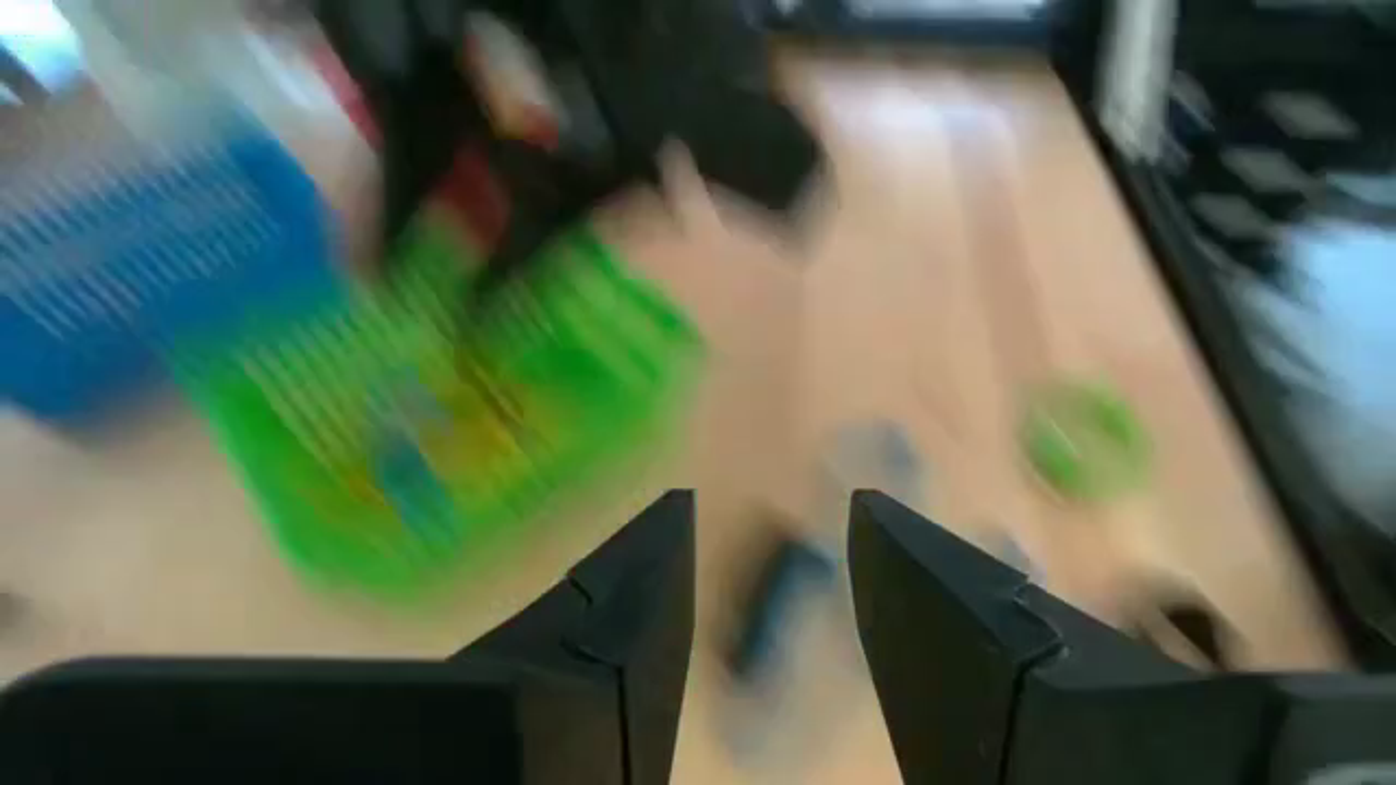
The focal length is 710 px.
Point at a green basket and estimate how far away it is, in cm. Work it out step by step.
Position in the image: (408, 426)
Opposite edges: (259, 504), (631, 276)
Apparent size = √((631 − 259)² + (504 − 276)²) = 436 px
Actual size ≈ 15.4 cm
Distance = focal length × actual size ÷ apparent size = 710 × 15.4 ÷ 436 = 25.1 cm
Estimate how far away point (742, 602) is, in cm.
25.6
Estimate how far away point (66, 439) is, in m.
0.309
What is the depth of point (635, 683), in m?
0.062
